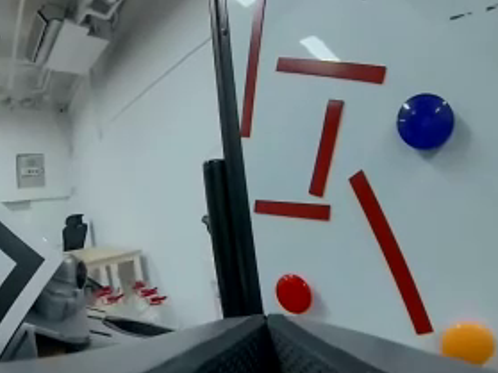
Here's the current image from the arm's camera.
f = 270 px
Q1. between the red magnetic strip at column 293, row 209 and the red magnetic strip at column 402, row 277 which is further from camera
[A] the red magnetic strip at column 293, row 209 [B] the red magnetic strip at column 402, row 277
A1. A

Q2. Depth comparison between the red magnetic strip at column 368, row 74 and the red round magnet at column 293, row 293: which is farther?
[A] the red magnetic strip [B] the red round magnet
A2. B

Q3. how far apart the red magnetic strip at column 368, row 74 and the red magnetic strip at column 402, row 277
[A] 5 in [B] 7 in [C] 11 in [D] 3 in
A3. A

